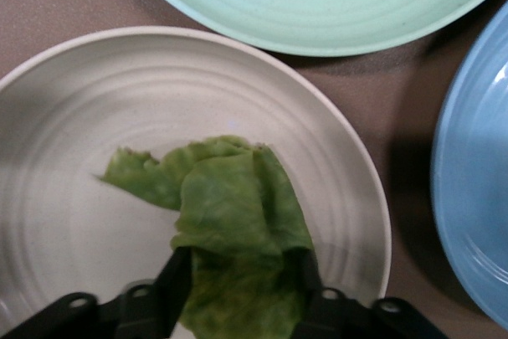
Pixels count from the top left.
What move in the plane normal to the approach direction makes the tool tip face the lettuce located at [228, 233] head-on? A rough figure will do.
Answer: left: 0.00 m, up: 0.03 m
Can you confirm the beige plate located at [61, 165] lies to the right of the end effector?
Answer: no
Which direction along the image's vertical axis must the gripper shift to point at the beige plate located at [61, 165]?
Answer: up
